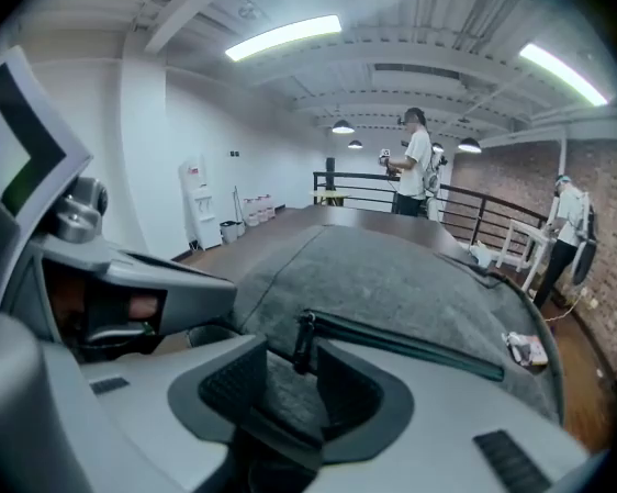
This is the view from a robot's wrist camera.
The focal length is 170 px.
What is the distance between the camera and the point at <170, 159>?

about 1487 mm

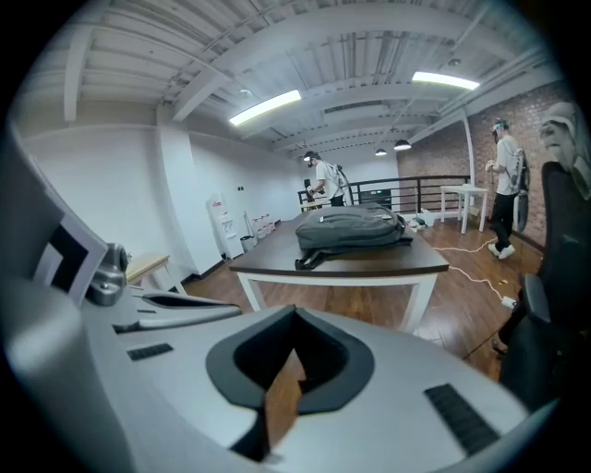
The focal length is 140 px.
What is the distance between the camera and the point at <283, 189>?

about 5380 mm

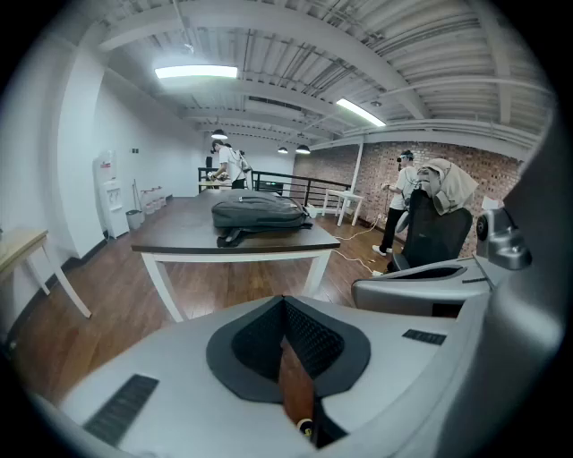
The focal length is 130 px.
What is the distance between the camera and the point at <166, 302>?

about 450 mm

